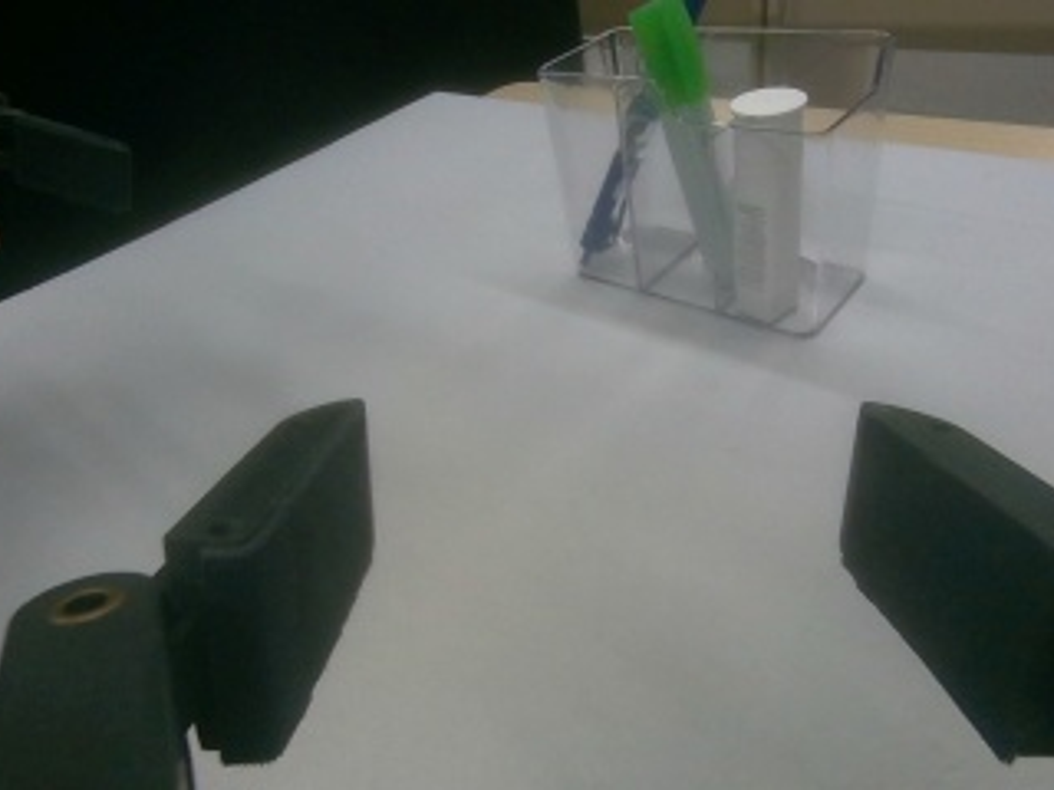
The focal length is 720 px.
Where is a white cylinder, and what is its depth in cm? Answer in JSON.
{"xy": [769, 149], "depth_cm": 25.0}
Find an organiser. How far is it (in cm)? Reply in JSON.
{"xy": [643, 248], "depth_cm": 32.2}
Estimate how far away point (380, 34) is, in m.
1.20
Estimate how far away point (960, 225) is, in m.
0.34
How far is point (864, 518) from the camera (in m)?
0.09
